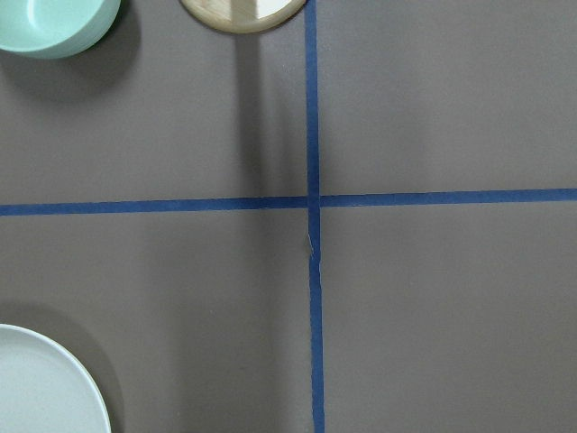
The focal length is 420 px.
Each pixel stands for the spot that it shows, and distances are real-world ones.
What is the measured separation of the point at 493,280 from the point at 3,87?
1.509 ft

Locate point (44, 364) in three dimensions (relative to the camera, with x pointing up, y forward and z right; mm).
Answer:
(-130, 360, -212)

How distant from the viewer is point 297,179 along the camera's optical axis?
1.163 feet

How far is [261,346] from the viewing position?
351mm

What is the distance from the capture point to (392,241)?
347 millimetres

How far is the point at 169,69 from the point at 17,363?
11.39 inches

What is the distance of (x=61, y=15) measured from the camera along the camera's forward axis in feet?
1.215

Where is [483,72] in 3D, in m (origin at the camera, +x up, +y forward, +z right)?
(0.119, 0.347, 0.162)

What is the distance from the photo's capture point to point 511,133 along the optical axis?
34.4 centimetres

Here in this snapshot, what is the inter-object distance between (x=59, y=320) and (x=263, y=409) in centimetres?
19.5

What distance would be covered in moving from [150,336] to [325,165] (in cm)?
20.9

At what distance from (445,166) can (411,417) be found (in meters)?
0.208

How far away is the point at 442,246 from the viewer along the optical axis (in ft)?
1.127

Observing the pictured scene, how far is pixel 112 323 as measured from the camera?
0.361 meters

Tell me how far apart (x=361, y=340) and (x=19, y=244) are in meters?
0.310

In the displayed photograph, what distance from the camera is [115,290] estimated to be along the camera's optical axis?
0.362 meters

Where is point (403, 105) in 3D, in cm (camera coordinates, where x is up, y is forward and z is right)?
(9.2, 35.1, 9.6)

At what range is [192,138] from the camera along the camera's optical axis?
1.189 ft

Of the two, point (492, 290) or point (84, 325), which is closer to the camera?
point (492, 290)

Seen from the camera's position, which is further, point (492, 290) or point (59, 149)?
point (59, 149)
